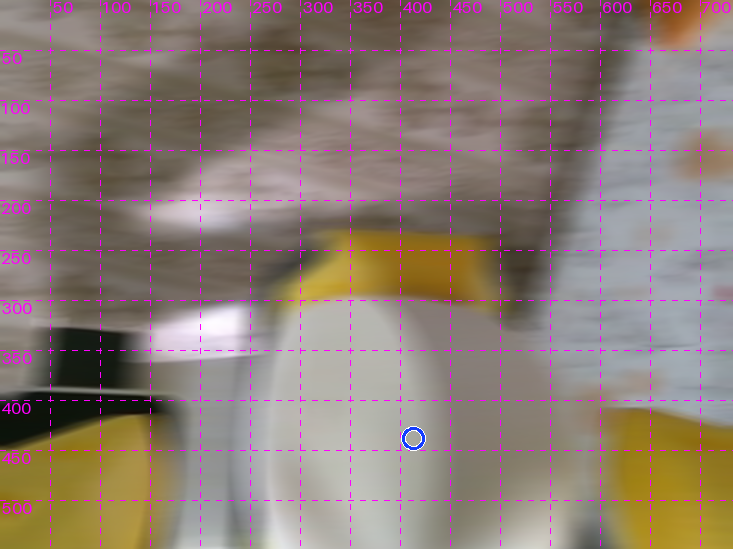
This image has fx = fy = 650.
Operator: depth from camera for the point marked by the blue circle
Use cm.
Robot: 7.1
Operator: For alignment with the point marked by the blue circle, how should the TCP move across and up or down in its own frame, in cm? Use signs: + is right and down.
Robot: +0.3, -1.8
